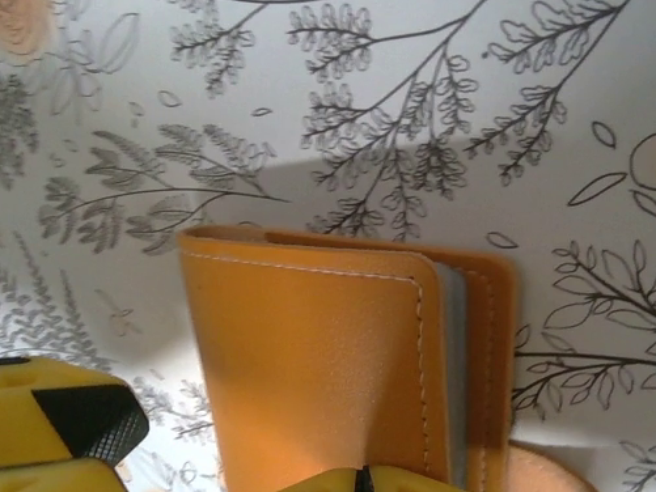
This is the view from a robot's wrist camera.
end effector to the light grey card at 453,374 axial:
0.7 cm
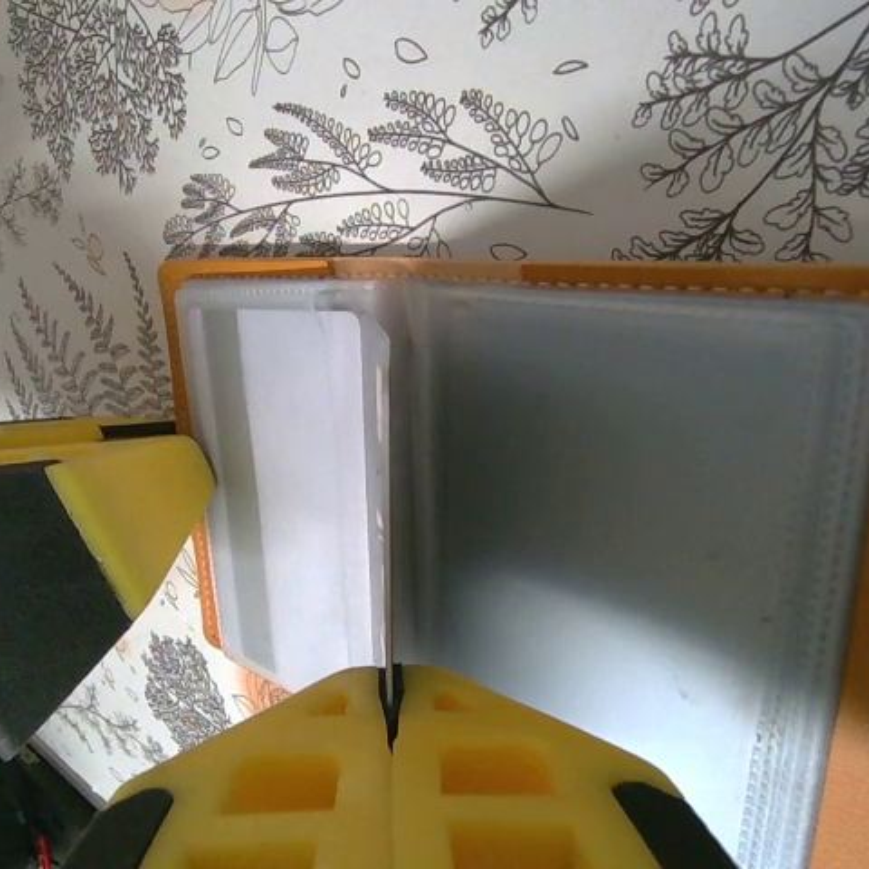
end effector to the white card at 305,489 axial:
6.0 cm
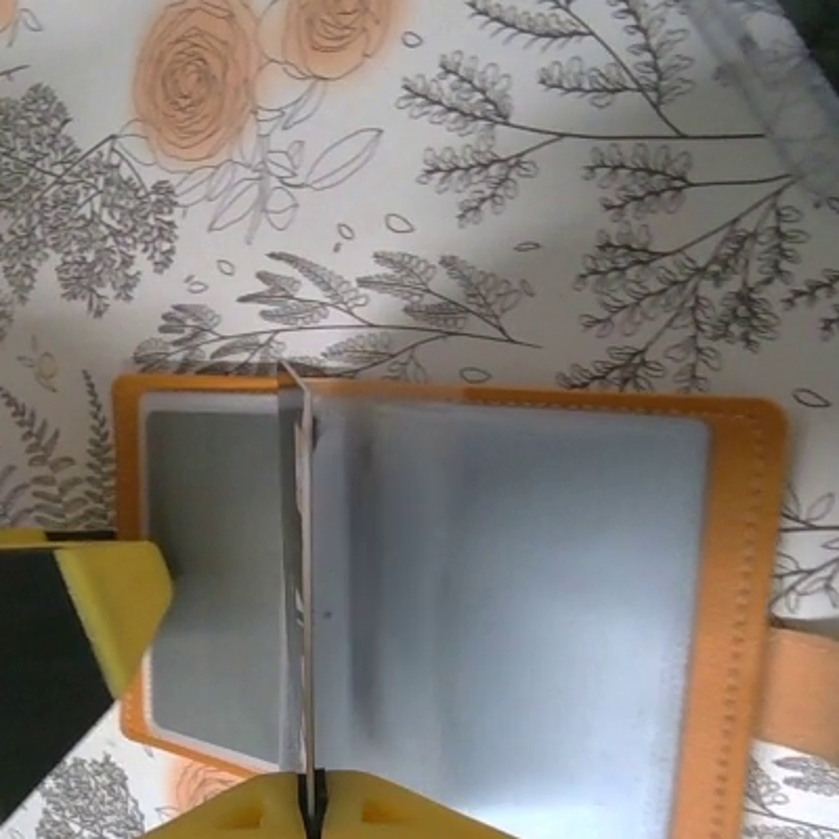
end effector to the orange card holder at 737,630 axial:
5.4 cm
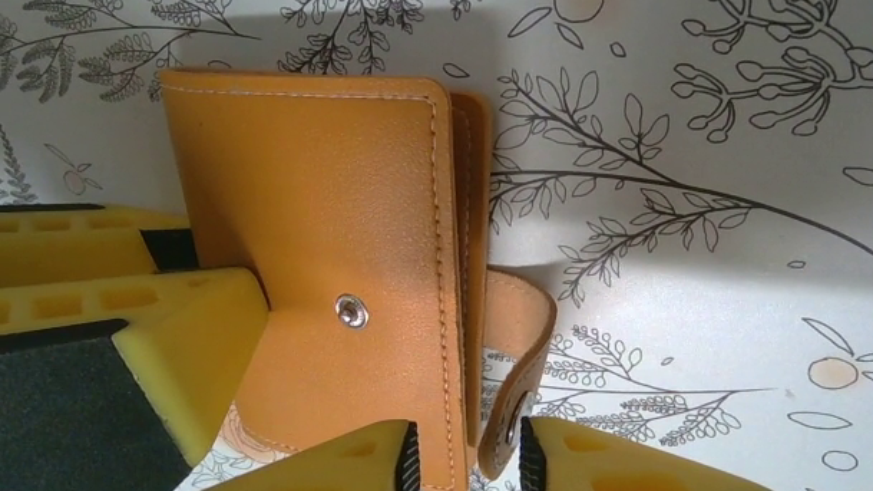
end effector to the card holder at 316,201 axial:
4.1 cm
